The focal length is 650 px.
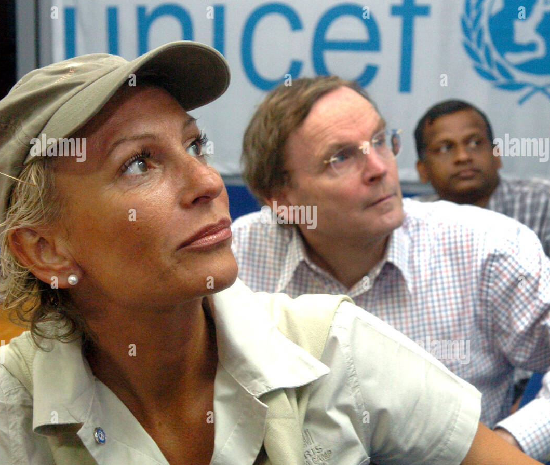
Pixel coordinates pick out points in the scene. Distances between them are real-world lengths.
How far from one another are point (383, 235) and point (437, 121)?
1.19 metres

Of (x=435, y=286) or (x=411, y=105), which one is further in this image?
(x=411, y=105)

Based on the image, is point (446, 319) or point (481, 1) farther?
point (481, 1)

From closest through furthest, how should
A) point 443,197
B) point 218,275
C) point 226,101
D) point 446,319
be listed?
1. point 218,275
2. point 446,319
3. point 443,197
4. point 226,101

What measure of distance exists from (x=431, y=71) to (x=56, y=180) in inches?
94.9

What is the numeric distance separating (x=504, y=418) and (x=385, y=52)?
186 cm

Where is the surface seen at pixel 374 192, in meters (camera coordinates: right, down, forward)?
(0.27, -0.11, 1.77)

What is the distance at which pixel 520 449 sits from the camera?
4.53 ft

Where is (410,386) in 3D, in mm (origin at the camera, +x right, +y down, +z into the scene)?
(205, 234, 984)

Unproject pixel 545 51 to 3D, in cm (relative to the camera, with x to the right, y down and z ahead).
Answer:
(121, -81, 292)

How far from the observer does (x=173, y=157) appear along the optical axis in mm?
952

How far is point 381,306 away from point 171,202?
0.94 metres

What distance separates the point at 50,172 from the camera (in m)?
0.94

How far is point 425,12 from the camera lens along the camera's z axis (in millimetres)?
2976

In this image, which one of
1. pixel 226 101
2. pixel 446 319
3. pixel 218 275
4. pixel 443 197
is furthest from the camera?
pixel 226 101

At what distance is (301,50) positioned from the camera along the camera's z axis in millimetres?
3096

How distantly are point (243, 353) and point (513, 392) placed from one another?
1153 mm

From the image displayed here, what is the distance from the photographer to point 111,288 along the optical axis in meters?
0.97

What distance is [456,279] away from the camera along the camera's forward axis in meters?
1.66

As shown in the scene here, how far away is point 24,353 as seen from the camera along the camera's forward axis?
101 cm

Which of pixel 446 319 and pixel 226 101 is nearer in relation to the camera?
pixel 446 319

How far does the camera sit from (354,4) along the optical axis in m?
3.04

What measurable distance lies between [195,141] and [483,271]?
919 mm
